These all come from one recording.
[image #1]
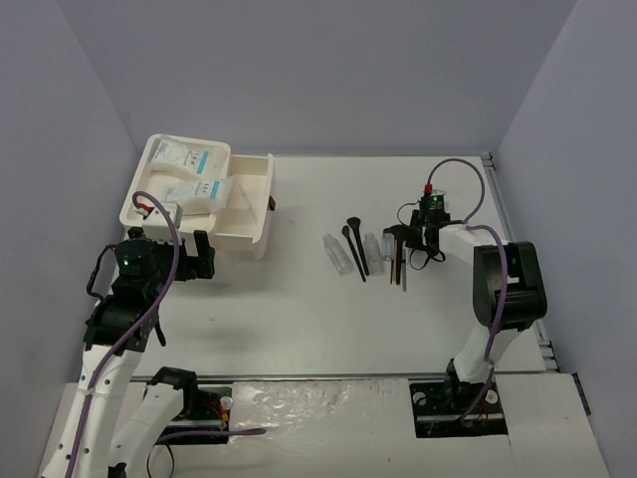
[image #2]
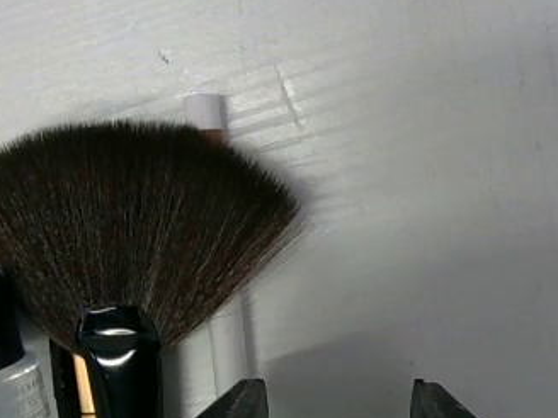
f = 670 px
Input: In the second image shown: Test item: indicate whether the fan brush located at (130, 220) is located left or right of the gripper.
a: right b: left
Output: b
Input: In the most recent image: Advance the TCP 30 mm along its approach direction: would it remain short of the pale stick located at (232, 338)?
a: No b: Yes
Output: a
